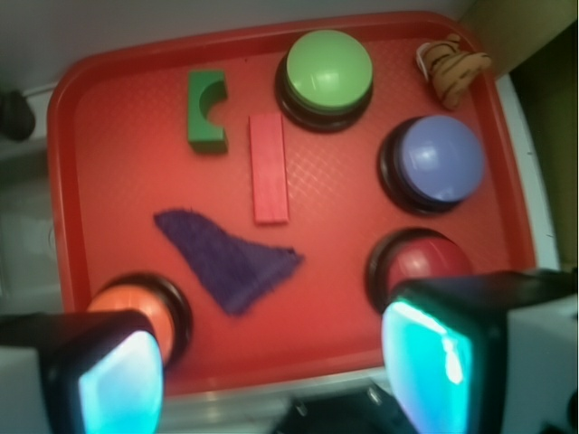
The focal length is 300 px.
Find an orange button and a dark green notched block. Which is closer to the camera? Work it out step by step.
Orange button: at (154, 304), depth ~ 21.8 cm
Dark green notched block: at (205, 113), depth ~ 25.5 cm
Depths: 21.8 < 25.5
Closer: orange button
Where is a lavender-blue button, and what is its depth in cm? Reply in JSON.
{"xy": [438, 157], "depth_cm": 23.1}
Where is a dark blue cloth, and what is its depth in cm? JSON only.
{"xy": [226, 257], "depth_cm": 24.4}
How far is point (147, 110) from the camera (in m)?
0.266
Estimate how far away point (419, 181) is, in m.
0.233
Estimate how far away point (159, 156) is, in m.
0.261
